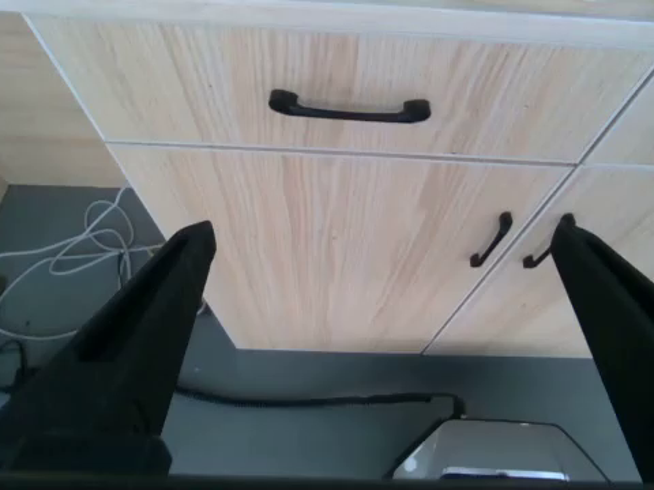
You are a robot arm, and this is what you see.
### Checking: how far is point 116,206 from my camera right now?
1.225m

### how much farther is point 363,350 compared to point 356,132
0.627m

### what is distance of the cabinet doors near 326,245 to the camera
0.592m

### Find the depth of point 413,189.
0.476m

